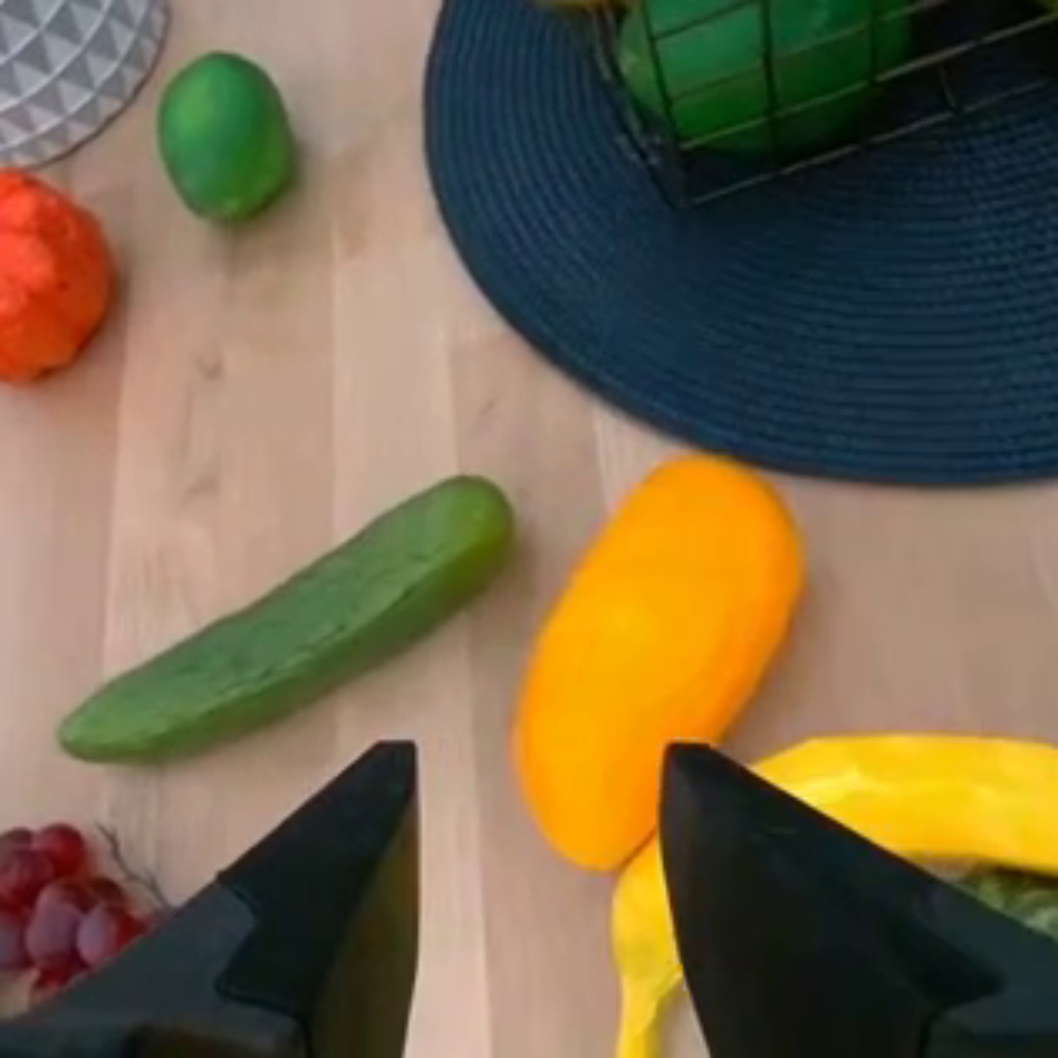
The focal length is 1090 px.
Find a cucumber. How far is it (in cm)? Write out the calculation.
Location: (349, 614)
Endpoints: (96, 762), (510, 510)
Span in the image = sqrt((510 - 96)^2 + (762 - 510)^2) = 485 px
True span: about 15.4 cm
Depth = focal length * true span / span in the image = 1090 * 15.4 / 485 = 34.6 cm
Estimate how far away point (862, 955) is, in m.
0.07
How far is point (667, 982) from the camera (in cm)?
27.4
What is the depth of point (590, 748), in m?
0.27
